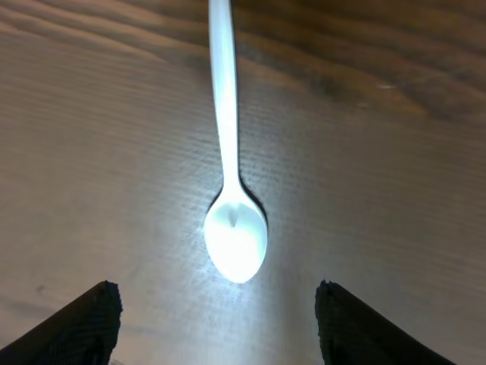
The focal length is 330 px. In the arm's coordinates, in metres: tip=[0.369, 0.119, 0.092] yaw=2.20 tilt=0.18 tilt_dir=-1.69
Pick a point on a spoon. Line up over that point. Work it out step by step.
Spoon: pixel (235, 228)
Spot straight below the gripper: (234, 186)
Gap right in the image ≈ 0.001 m
Gap up in the image ≈ -0.026 m
Image right, in the arm's axes = (cos(yaw), sin(yaw)) = (cos(2.20), sin(2.20)) = (-0.589, 0.808)
Image up, in the arm's axes = (-sin(yaw), cos(yaw)) = (-0.808, -0.589)
Move = gap right × image right + gap up × image up = 0.001 × (-0.589, 0.808) + (-0.026) × (-0.808, -0.589) = (0.020, 0.016) m
New position = tip + move = (0.369, 0.119) + (0.020, 0.016) = (0.389, 0.135) m
Length of the move = √(0.020² + 0.016²) = 0.026 m
Already lined up (within 0.02 m)? 0.026 ≥ 0.02, so no
